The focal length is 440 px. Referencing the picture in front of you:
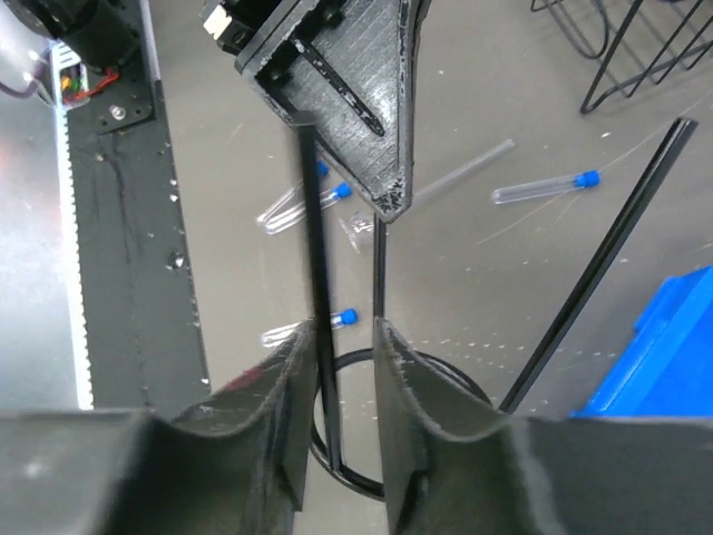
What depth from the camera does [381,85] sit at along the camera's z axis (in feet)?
0.543

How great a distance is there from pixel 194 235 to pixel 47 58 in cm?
29.7

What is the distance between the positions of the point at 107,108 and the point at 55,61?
0.366 feet

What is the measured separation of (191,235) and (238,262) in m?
0.059

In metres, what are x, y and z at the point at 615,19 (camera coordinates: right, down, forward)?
(0.239, -0.232, 0.399)

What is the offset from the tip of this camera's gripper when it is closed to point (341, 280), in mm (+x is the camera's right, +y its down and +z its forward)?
(-10, -12, 245)

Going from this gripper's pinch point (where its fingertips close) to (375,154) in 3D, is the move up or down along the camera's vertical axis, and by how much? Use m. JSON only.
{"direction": "up", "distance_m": 0.067}

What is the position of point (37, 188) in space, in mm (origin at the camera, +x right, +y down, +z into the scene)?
(-345, -89, 466)

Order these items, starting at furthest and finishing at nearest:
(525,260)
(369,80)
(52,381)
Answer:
(52,381) > (525,260) > (369,80)

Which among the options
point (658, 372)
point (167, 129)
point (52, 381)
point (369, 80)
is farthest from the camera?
point (167, 129)

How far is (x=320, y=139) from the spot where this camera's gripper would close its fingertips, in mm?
78

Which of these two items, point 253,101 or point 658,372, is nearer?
point 658,372

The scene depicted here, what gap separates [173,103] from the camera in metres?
0.466

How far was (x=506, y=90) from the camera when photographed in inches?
15.92

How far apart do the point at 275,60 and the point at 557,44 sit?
355 mm

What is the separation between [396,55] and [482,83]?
0.287 m

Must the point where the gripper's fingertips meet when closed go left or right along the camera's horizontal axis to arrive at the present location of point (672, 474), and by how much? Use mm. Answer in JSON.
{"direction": "right", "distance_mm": 27}

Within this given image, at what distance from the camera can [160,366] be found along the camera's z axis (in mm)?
403

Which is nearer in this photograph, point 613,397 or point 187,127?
point 613,397

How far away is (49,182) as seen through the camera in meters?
0.466

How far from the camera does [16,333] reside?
433 mm

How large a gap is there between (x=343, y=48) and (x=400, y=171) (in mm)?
51

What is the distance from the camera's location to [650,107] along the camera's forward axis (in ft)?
1.243

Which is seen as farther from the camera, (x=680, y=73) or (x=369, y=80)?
(x=680, y=73)

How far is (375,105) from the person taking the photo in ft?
0.553

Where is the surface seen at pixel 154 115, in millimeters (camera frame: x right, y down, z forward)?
(-215, -166, 462)

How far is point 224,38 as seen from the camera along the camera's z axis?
14.8 cm
